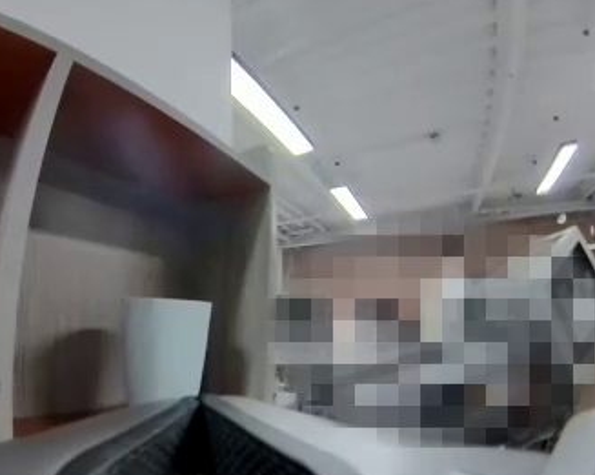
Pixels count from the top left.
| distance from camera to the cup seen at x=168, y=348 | 17.9 centimeters |
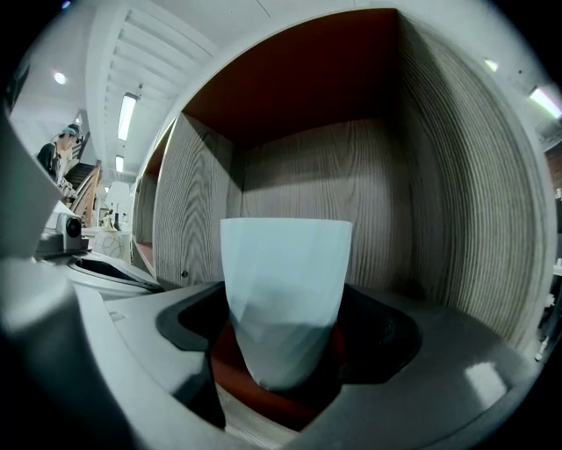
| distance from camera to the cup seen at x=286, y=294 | 5.0 centimeters |
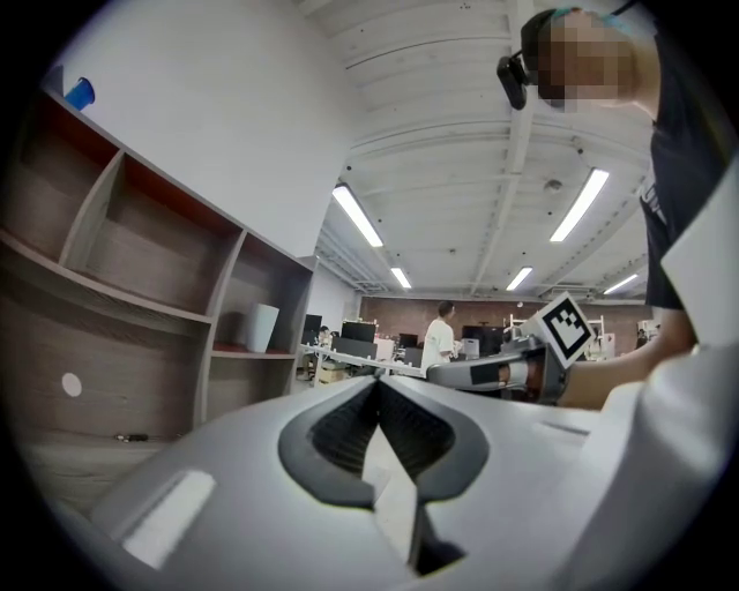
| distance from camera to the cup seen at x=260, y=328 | 39.5 centimeters |
